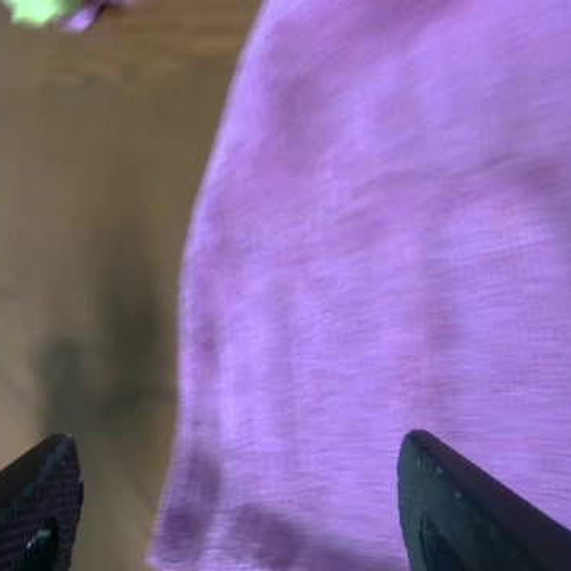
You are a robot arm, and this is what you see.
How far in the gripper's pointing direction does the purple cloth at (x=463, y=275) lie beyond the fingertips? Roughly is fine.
97 mm

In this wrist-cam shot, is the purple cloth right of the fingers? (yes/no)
Yes

